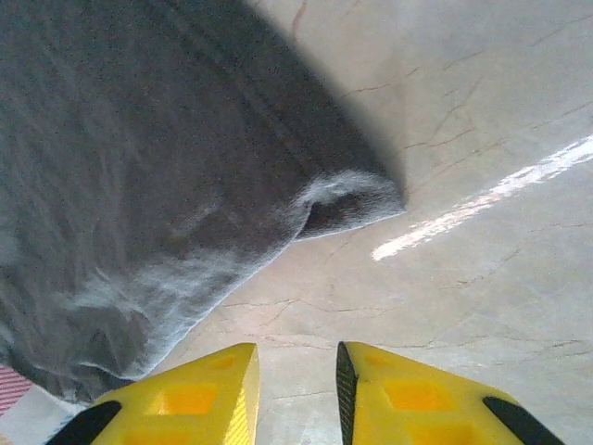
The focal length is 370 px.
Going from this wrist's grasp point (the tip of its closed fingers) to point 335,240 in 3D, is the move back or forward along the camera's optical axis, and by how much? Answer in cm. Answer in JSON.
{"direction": "forward", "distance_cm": 5.7}

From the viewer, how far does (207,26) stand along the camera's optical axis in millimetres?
115

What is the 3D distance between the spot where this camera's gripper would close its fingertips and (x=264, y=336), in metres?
0.13

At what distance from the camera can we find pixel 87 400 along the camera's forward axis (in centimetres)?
42.9

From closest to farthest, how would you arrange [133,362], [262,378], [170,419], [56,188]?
1. [170,419]
2. [56,188]
3. [262,378]
4. [133,362]

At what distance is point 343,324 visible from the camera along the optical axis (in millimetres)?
179

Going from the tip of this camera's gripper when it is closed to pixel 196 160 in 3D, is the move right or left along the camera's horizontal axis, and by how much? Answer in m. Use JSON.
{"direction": "left", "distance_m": 0.041}

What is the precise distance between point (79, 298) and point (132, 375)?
82mm

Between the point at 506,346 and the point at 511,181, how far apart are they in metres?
0.08

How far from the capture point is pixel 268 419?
289mm

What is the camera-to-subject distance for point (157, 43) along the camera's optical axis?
12.6 centimetres

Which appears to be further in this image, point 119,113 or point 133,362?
point 133,362

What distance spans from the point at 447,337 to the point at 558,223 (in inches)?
2.72

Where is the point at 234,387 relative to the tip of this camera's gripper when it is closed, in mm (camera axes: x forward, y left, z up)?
(-25, 12, 4)

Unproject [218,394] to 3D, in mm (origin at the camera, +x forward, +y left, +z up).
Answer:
(66, 14, -31)

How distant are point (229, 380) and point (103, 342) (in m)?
0.29

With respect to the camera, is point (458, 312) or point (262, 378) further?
point (262, 378)

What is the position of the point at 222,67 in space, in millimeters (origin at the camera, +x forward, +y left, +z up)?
(121, 23, 52)

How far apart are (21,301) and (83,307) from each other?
12.5 cm

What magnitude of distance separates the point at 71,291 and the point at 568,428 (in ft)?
1.04

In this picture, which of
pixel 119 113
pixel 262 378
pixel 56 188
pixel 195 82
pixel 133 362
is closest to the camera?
pixel 195 82

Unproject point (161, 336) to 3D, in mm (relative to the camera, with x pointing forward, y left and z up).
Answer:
(232, 84, -73)

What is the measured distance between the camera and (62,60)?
0.15 metres

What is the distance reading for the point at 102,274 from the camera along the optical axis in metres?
0.23

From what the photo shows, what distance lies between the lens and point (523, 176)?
105mm

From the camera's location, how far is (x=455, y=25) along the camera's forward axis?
91 mm

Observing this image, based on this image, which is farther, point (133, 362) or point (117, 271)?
point (133, 362)
